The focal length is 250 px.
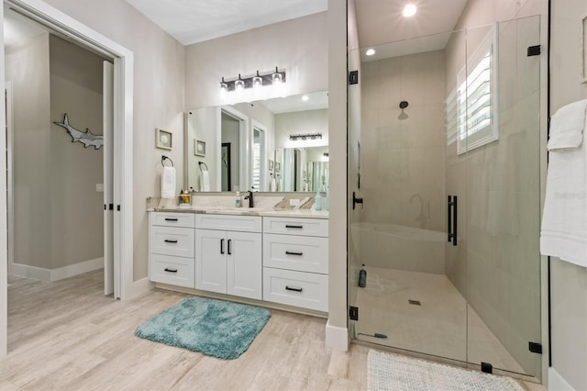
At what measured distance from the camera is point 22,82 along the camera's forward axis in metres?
2.99

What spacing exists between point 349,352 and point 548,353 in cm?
103

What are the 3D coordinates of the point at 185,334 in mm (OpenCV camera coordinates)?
(-759, 978, 1754)

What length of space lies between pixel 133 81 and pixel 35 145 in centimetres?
164

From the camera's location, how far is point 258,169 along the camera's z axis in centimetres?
275

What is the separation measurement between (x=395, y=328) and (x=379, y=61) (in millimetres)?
1902

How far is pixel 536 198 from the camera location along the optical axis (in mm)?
1371

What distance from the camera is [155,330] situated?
1800mm

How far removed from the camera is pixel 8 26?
271 cm

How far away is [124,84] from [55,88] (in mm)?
1319

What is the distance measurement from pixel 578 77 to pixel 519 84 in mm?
363

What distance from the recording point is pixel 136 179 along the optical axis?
2521mm

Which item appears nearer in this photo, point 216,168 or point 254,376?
point 254,376

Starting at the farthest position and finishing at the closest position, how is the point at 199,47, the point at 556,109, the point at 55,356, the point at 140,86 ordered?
1. the point at 199,47
2. the point at 140,86
3. the point at 55,356
4. the point at 556,109

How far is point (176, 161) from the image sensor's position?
301 cm

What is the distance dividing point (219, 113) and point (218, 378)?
2546 millimetres

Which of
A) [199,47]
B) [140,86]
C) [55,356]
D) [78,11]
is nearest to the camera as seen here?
[55,356]

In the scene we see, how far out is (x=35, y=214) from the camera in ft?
9.73

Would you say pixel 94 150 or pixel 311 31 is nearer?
pixel 311 31

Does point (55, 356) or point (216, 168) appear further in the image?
point (216, 168)

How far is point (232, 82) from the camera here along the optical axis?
9.48 feet

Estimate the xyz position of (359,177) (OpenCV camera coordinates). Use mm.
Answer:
(486, -131, 1820)

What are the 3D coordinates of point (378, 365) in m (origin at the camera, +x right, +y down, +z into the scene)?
(0.50, 1.01, 1.47)
